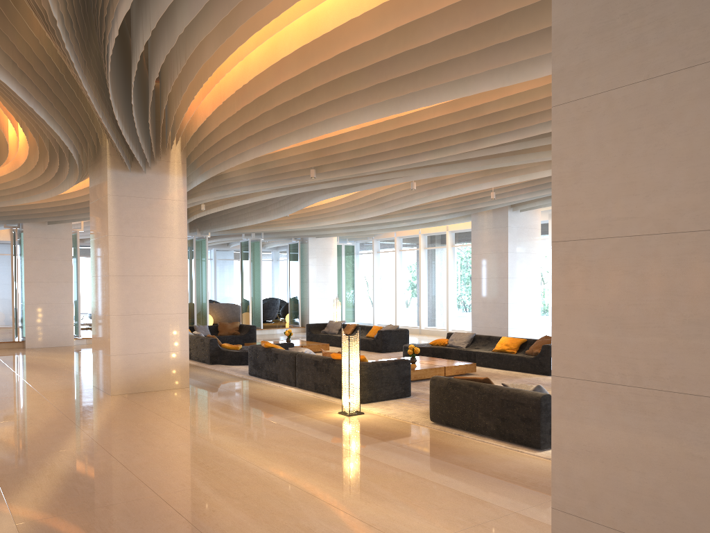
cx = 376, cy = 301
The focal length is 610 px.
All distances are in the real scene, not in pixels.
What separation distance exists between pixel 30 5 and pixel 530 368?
9.50 meters

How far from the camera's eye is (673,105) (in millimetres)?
2397

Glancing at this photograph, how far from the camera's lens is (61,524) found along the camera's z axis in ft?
14.3

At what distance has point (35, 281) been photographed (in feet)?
57.2

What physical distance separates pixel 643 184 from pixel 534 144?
19.3ft

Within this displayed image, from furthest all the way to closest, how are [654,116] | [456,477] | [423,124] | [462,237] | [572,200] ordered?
1. [462,237]
2. [423,124]
3. [456,477]
4. [572,200]
5. [654,116]

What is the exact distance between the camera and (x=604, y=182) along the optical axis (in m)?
2.64

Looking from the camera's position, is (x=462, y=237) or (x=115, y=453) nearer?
(x=115, y=453)

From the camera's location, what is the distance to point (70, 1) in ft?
14.7

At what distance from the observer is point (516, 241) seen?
1522 cm

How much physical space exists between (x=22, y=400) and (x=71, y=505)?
5429mm

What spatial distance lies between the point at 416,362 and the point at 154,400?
4841mm

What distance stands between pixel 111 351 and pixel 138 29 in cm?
581

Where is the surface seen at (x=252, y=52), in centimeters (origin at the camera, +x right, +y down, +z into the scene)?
(-133, -268, 660)

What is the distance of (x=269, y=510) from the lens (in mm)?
4618

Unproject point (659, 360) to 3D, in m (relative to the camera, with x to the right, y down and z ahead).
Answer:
(1.13, 0.23, 2.46)

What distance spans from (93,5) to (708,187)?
491 centimetres

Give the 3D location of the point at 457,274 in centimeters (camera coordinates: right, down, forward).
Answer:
(269, -91, 2024)

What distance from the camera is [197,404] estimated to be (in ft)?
29.1

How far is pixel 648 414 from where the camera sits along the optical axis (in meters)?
2.50

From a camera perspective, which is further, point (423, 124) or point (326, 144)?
point (326, 144)

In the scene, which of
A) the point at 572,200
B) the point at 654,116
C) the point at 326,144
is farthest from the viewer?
the point at 326,144

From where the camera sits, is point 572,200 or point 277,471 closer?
point 572,200
